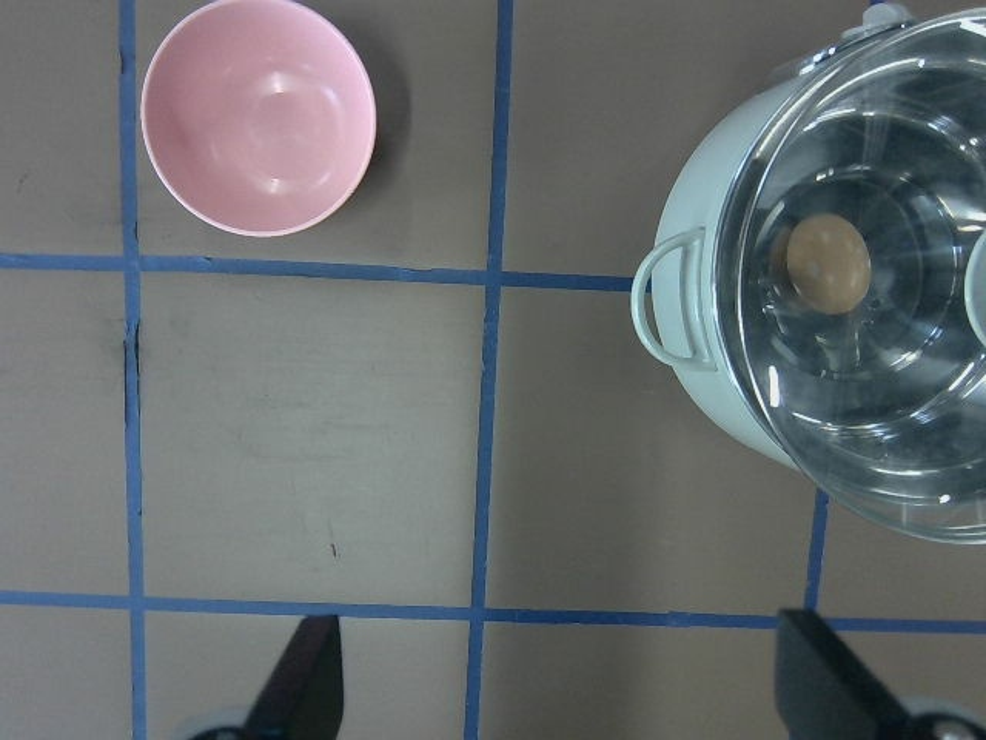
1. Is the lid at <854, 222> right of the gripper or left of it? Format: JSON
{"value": "right"}
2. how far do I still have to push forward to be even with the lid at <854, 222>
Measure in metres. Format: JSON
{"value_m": 0.290}
